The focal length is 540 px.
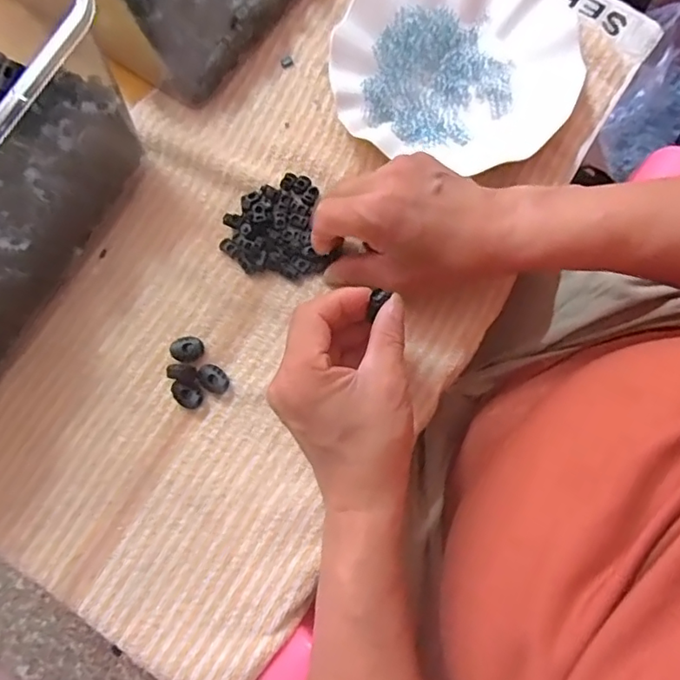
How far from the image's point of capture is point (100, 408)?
0.387 meters

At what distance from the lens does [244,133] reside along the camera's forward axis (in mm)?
431

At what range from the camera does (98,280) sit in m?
0.408

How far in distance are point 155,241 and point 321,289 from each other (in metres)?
0.131

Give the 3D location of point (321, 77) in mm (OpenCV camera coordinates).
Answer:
(-14, -203, 430)

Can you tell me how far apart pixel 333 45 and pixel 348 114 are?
6.1 centimetres

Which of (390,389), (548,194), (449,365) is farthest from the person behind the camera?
(449,365)

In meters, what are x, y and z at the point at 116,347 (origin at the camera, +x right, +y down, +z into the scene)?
(-0.162, 0.007, 0.397)

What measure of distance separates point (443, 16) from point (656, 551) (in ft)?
1.327

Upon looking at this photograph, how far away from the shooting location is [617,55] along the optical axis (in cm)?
42.9

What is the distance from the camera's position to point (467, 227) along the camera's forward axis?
327mm

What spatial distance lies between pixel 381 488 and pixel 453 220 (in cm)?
16.4

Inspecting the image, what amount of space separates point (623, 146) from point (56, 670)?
49.37 inches

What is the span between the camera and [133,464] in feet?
1.229

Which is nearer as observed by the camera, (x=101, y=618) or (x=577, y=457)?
(x=577, y=457)

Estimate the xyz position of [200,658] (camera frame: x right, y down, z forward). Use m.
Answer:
(-0.090, 0.206, 0.341)

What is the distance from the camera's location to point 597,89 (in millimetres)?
422

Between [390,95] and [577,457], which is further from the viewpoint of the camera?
[390,95]

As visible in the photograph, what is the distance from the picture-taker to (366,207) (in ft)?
1.037

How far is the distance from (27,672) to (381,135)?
934mm

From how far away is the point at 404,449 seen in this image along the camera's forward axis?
0.298 m

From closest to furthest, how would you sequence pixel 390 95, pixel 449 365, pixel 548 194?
pixel 548 194 → pixel 449 365 → pixel 390 95
